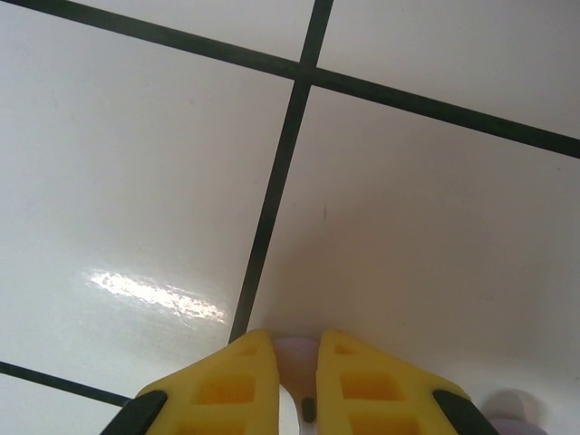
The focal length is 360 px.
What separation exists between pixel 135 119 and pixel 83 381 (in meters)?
0.08

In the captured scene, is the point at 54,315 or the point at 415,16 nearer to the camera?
the point at 415,16

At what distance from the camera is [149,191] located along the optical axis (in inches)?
3.51

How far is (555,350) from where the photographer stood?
9.1cm

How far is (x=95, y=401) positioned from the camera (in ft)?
0.34

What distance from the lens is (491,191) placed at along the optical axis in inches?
3.29

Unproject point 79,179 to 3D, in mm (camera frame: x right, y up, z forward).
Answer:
(-53, 10, 90)

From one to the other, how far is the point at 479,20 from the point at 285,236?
0.06m

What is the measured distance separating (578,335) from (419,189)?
5.6 centimetres

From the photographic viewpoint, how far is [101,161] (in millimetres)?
88

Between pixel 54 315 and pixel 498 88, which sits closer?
pixel 498 88

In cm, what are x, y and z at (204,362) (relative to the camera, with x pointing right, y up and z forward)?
(-1.8, -2.9, 7.4)

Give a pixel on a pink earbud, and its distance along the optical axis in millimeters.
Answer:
(295,359), 92 millimeters

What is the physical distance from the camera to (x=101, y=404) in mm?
104

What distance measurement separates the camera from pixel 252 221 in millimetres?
89

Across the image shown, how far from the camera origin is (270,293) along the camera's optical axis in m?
0.09

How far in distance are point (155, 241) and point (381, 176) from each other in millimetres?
59
